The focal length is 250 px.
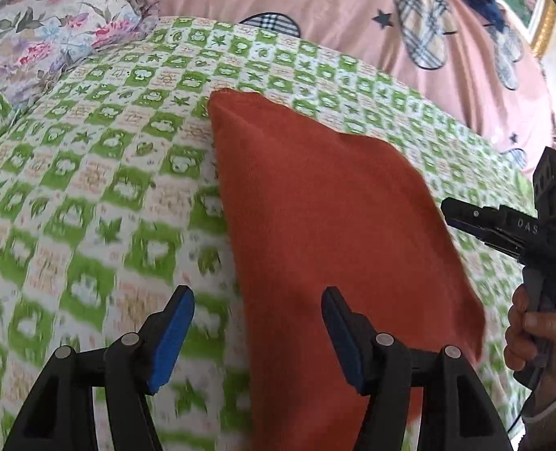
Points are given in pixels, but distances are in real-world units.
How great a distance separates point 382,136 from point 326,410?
14.72 inches

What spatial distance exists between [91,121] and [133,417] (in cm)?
29.6

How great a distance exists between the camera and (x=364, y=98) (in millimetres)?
397

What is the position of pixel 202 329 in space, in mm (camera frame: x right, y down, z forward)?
(-48, 69, 147)

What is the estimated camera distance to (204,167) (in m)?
0.22

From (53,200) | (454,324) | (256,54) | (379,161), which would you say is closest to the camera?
(53,200)

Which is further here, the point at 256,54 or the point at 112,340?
the point at 256,54

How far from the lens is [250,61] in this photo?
1.156 ft

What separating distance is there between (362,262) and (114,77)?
0.39m

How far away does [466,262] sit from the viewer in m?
0.28

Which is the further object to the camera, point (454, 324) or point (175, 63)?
point (175, 63)

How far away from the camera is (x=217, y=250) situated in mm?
182

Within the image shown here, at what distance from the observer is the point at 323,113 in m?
0.33

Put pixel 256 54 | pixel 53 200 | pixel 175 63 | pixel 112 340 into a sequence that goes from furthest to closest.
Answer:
pixel 256 54
pixel 175 63
pixel 53 200
pixel 112 340

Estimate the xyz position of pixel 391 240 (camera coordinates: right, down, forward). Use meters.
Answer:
(0.096, 0.012, 0.193)

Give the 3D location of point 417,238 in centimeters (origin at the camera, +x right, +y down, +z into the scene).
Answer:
(13.0, 1.2, 20.5)

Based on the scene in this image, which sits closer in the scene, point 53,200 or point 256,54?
point 53,200

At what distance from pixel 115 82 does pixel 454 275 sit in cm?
47.5

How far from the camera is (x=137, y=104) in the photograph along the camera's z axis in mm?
241

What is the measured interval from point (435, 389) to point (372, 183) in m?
0.20

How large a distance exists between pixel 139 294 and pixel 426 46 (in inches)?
24.25

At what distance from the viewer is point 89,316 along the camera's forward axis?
0.396ft

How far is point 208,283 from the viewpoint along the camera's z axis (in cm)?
16.6
